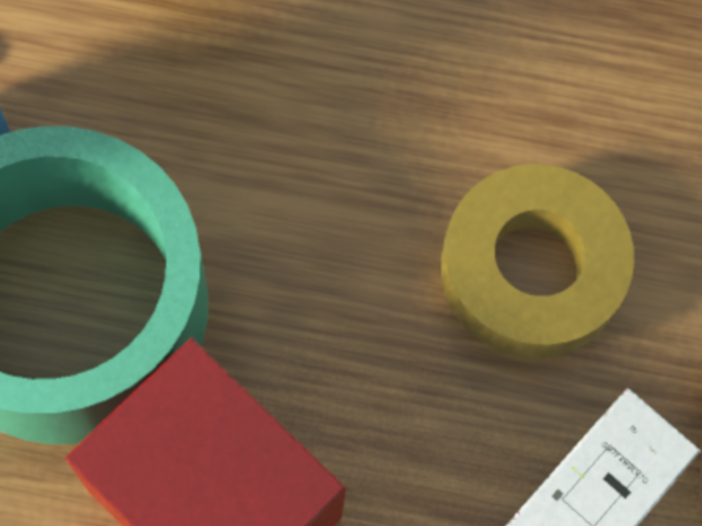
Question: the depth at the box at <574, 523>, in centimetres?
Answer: 46.8 cm

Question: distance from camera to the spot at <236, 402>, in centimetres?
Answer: 50.1 cm

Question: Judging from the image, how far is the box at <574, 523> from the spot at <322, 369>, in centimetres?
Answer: 12.9 cm

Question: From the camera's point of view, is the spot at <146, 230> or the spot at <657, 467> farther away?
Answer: The spot at <146, 230>

